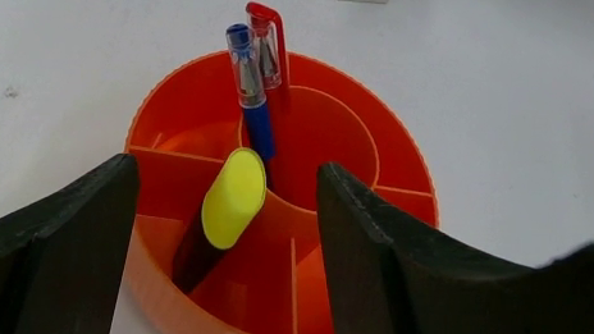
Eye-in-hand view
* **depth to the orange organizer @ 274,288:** 0.21 metres.
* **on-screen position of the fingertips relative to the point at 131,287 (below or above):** Above.
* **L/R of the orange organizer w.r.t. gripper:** Right.
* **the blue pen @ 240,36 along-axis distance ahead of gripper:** 0.05 metres.
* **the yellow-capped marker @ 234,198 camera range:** 0.18 metres.
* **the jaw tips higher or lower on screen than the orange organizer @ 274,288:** Higher.
